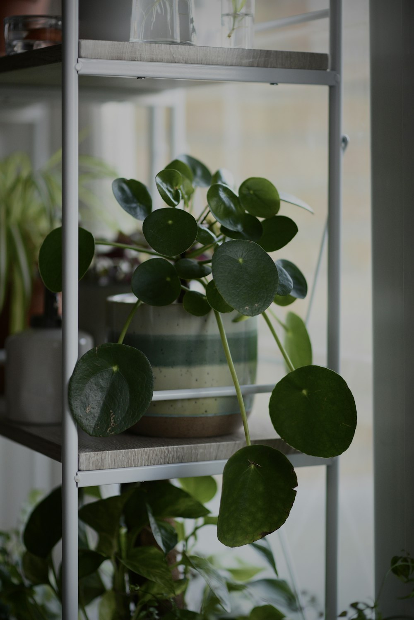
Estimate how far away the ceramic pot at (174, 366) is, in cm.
119.0
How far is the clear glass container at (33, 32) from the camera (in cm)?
127.4
